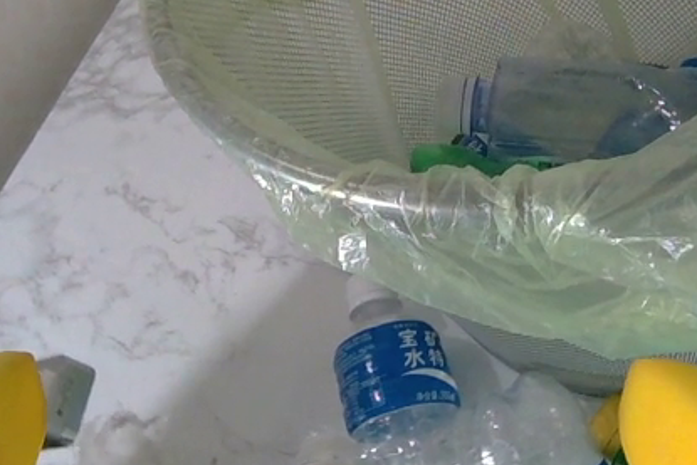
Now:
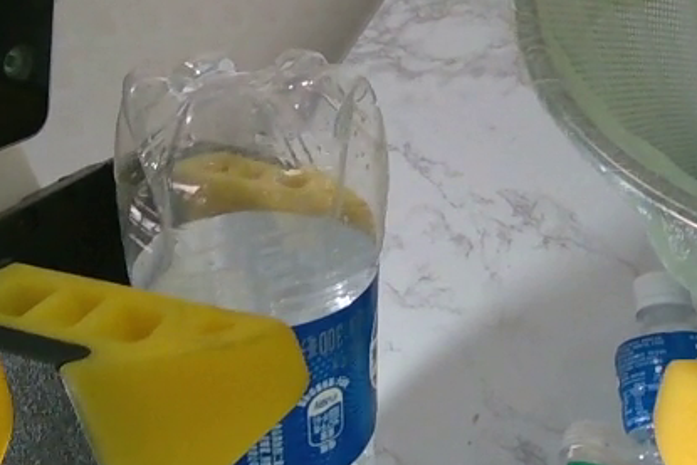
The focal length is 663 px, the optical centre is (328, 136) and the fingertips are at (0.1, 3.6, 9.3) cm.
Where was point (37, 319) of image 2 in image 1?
out of view
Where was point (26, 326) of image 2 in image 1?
out of view
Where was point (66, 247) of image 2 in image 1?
out of view
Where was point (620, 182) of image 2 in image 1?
[236, 153]
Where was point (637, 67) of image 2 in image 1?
[303, 65]
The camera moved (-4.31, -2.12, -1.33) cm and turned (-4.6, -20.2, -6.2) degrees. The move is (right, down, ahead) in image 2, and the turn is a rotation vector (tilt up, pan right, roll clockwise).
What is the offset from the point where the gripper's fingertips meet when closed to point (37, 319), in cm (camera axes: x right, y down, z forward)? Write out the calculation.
In image 1: out of view, so can't triangulate
Depth ≈ 11.8 cm
Right of the camera = (x − centre x) × depth ÷ focal length = (37 − 328) × 11.8 ÷ 663 = -5.2 cm
Down from the camera = (y − centre y) × depth ÷ focal length = (319 − 136) × 11.8 ÷ 663 = 3.3 cm
Offset = (right, down, depth) − fingertips = (-5.2, 3.3, 11.8) − (0.1, 3.6, 9.3) = (-5.3, -0.3, 2.5) cm
Between the fingers? no
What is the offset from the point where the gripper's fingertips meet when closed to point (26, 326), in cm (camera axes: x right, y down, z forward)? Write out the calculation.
In image 1: out of view, so can't triangulate
Depth ≈ 11.6 cm
Right of the camera = (x − centre x) × depth ÷ focal length = (26 − 328) × 11.6 ÷ 663 = -5.3 cm
Down from the camera = (y − centre y) × depth ÷ focal length = (326 − 136) × 11.6 ÷ 663 = 3.3 cm
Offset = (right, down, depth) − fingertips = (-5.3, 3.3, 11.6) − (0.1, 3.6, 9.3) = (-5.4, -0.3, 2.3) cm
Between the fingers? no
